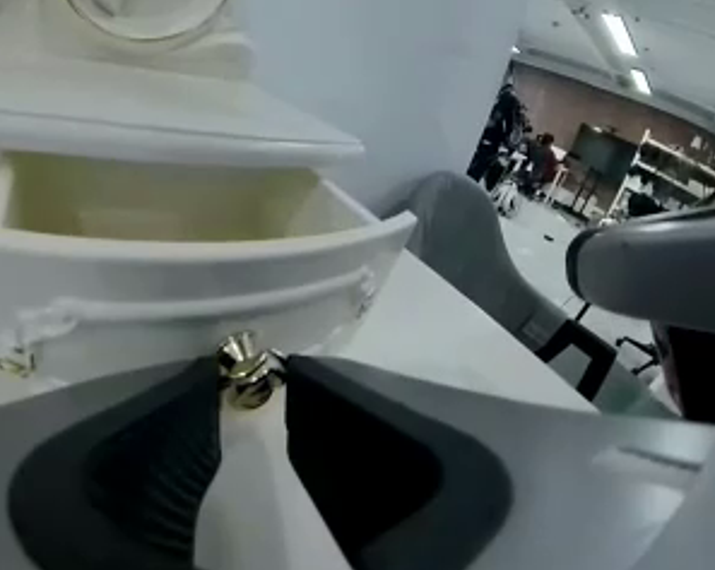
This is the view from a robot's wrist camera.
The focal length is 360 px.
The camera is separated from the point at column 463, row 20 by 39 centimetres.
The camera is separated from the point at column 456, row 152 by 55 centimetres.
The photo places the point at column 49, row 20 at a depth of 12 centimetres.
Measured from the camera, the closer of the point at column 302, row 145 and the point at column 37, row 318 is the point at column 37, row 318.
